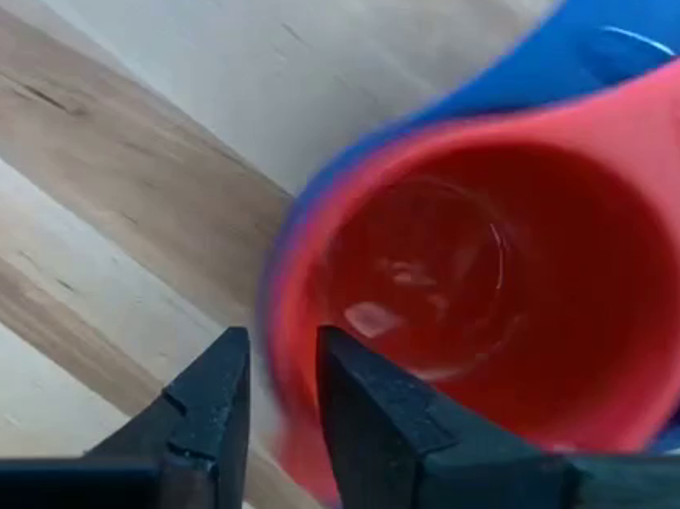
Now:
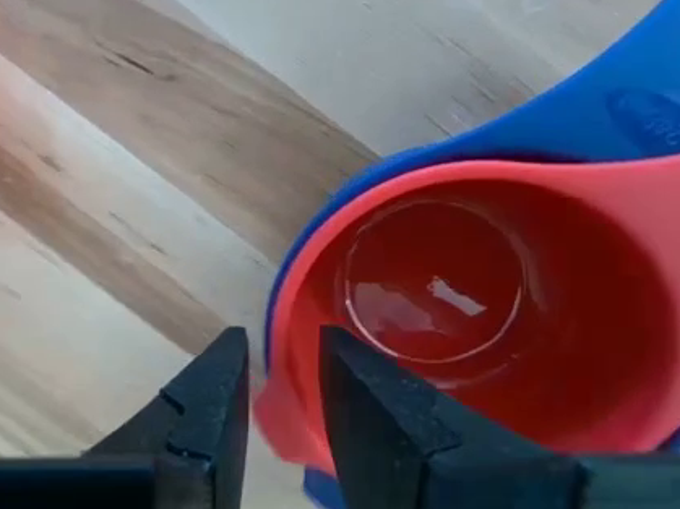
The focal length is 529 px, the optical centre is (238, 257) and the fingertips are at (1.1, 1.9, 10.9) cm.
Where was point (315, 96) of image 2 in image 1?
[229, 137]
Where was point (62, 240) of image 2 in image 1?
out of view
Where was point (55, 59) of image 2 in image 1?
out of view
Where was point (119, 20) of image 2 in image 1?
[26, 52]
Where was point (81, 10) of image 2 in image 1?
out of view
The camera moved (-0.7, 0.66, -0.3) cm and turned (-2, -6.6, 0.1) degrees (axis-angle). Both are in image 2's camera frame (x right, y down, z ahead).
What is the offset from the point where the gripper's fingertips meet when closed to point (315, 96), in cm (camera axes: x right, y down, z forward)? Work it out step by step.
Same point in image 1: (229, 137)
Lens distortion: small
Without the rotation = (229, 137) rotated by (2, 6.6, -0.1) degrees = (290, 117)
Parallax in x = 290 - 315 = -25 px
Pixels from centre = 290 - 238 = 52 px
Depth = (focal length * move right - pixels from centre * move ahead) / parallax = (529 * (-0.7) - 52 * (-0.3)) / (-25) = (-370.3 - (-15.6)) / (-25) = -354.7 / (-25) = 14.2 cm
Right of the camera = (x - centre x) * depth / focal length = (315 - 238) * 14.2 / 529 = 2.1 cm
Down from the camera = (y - centre y) * depth / focal length = (96 - 257) * 14.2 / 529 = -4.3 cm
From the fingertips = (right, down, depth) - fingertips = (2.1, -4.3, 14.2) - (1.1, 1.9, 10.9) = (1.0, -6.2, 3.3) cm
Between the fingers? no
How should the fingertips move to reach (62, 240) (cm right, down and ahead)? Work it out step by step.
Same point in image 1: out of view, so can't triangulate
Estimated depth ≈ 17.6 cm
Right of the camera = (x - centre x) * depth / focal length = (62 - 238) * 17.6 / 529 = -5.9 cm
Down from the camera = (y - centre y) * depth / focal length = (240 - 257) * 17.6 / 529 = -0.6 cm
From the fingertips = (right, down, depth) - fingertips = (-5.9, -0.6, 17.6) - (1.1, 1.9, 10.9) = (-7.0, -2.5, 6.7) cm
Between the fingers? no
